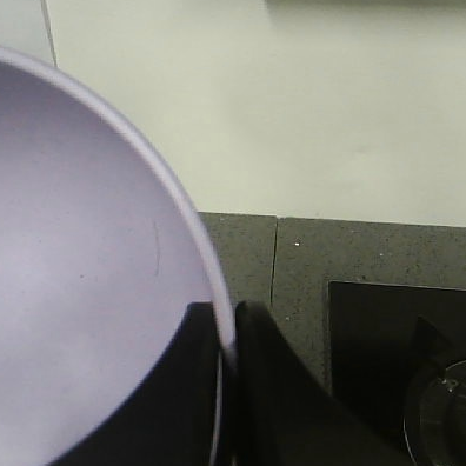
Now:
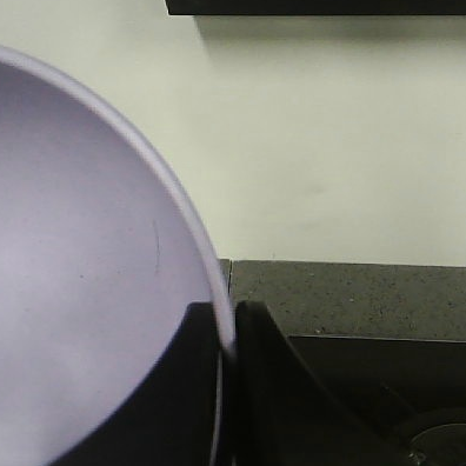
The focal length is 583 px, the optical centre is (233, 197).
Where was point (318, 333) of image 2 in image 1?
[358, 280]
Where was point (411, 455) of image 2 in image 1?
[444, 382]
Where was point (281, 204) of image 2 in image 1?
[328, 163]
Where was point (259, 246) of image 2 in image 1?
[304, 204]
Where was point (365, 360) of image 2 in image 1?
[402, 304]
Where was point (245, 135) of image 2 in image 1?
[299, 96]
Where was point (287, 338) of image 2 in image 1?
[330, 283]
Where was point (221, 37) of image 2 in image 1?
[284, 2]
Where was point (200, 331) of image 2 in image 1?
on the gripper
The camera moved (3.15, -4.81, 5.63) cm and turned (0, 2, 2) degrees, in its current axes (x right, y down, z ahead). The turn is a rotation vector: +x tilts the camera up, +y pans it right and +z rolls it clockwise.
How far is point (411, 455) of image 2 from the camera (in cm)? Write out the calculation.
Same point in image 1: (444, 382)
Lens distortion: small
With the camera's turn undone = (444, 382) rotated by (0, -2, -2) degrees = (427, 373)
Parallax in y = 373 − 455 = -82 px
Pixels from centre = 373 − 197 = 176 px
Depth = (focal length × move down − pixels from centre × move ahead) ÷ parallax = (583 × (-4.81) − 176 × 5.63) ÷ (-82) = (-2804.23 − 990.88) ÷ (-82) = -3795.11 ÷ (-82) = 46.3 cm
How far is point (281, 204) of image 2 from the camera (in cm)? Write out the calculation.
Same point in image 1: (328, 163)
Lens distortion: small
With the camera's turn undone = (328, 163) rotated by (0, -2, -2) degrees = (306, 160)
Parallax in y = 160 − 204 = -44 px
Pixels from centre = 160 − 197 = -37 px
Depth = (focal length × move down − pixels from centre × move ahead) ÷ parallax = (583 × (-4.81) − (-37) × 5.63) ÷ (-44) = (-2804.23 − (-208.31)) ÷ (-44) = -2595.92 ÷ (-44) = 59.0 cm
